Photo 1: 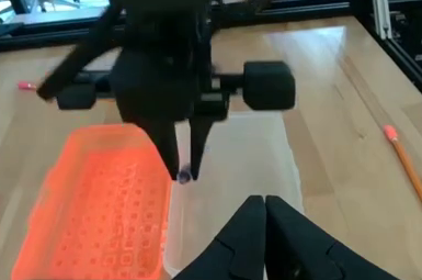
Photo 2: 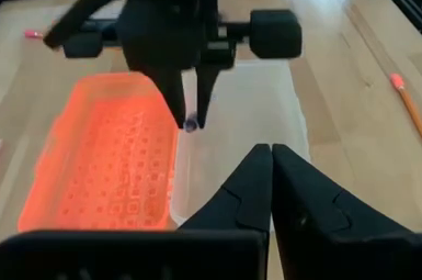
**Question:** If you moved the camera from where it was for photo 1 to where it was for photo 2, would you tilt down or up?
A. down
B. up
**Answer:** A

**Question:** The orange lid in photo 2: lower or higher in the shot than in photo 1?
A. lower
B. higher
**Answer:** B

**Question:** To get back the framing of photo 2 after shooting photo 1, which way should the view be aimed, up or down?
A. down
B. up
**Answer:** A

